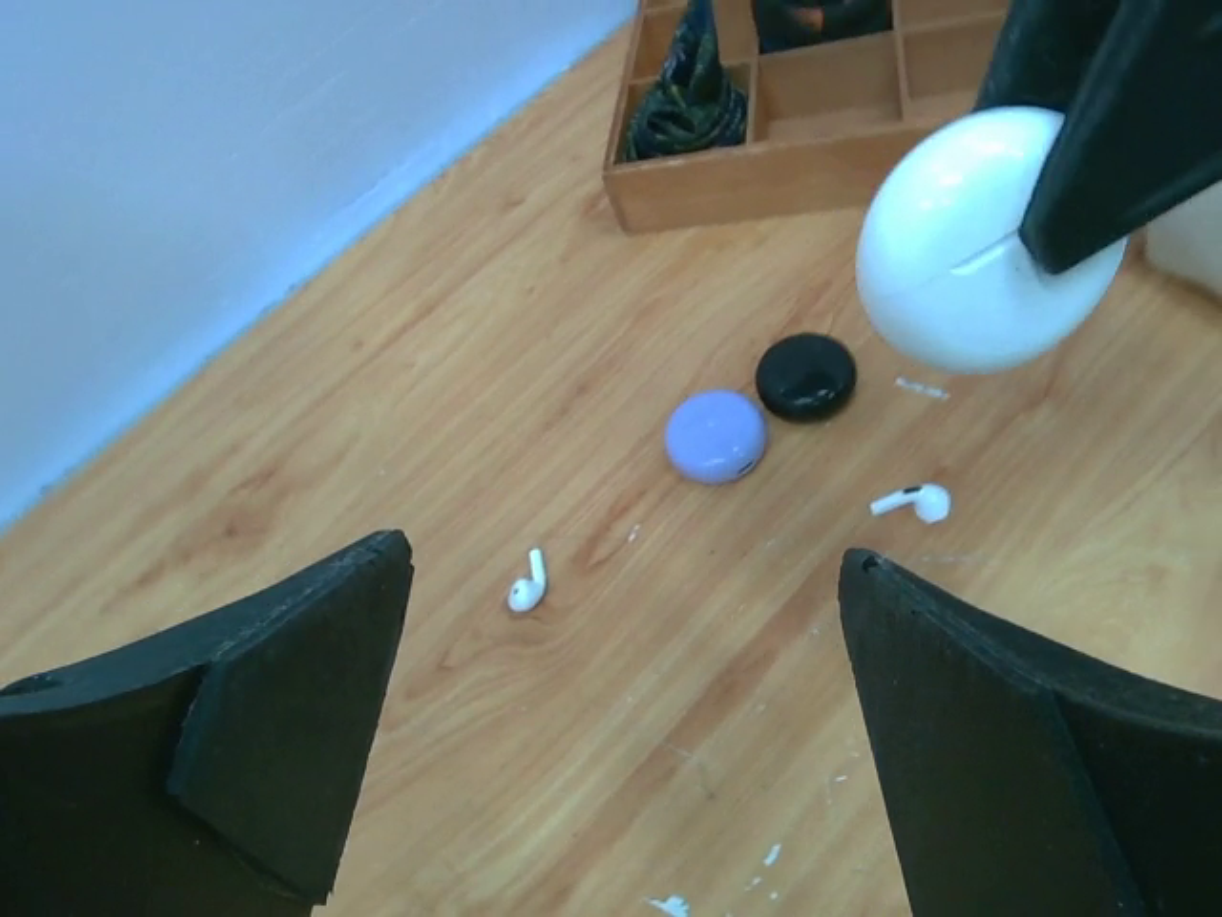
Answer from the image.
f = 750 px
(1) If a divider were set up midway between the small white earbud at (527, 593) and the black disc, which compartment would the black disc end up in, from the camera's view: right or left?
Solution: right
(2) Which horizontal direction in the camera image points from the black disc toward the small white earbud at (527, 593): right or left?
Solution: left
